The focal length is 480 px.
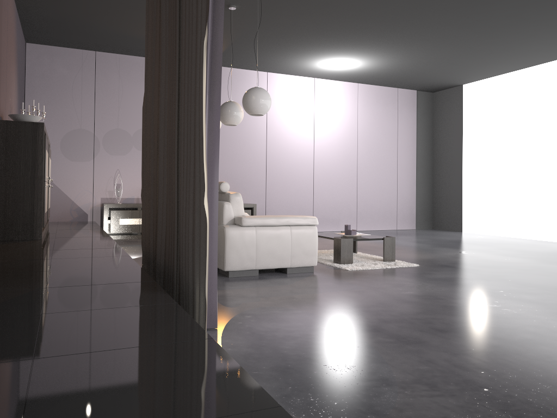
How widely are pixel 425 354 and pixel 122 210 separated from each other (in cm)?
610

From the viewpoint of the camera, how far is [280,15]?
6.11 metres

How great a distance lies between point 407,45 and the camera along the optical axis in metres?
7.30

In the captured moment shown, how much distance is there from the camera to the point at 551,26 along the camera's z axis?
6382 mm

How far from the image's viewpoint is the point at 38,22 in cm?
647

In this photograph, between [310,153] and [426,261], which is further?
[310,153]

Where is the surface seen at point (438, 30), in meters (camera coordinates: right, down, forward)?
(2.18, -2.12, 6.58)

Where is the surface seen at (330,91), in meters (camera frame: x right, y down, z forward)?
(1.04, -1.85, 9.54)

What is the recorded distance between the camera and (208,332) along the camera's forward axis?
2583 millimetres

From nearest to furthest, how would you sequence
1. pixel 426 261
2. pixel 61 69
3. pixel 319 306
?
1. pixel 319 306
2. pixel 426 261
3. pixel 61 69

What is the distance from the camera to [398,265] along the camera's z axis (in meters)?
4.97

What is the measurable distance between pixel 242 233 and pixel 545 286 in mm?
2603

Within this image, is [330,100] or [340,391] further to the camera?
[330,100]

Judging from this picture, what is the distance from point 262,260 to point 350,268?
0.98m

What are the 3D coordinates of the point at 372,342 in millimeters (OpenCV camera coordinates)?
(476, 799, 2446)

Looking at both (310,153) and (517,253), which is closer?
(517,253)

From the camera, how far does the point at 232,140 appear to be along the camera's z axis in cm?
870

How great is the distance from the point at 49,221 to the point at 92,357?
6.87m

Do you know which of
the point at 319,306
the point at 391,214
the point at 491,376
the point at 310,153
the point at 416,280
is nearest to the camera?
the point at 491,376

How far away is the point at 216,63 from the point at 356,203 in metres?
7.47

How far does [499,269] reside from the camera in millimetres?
4900

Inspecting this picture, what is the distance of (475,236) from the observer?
28.9 feet

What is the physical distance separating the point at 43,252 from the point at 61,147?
4494 millimetres
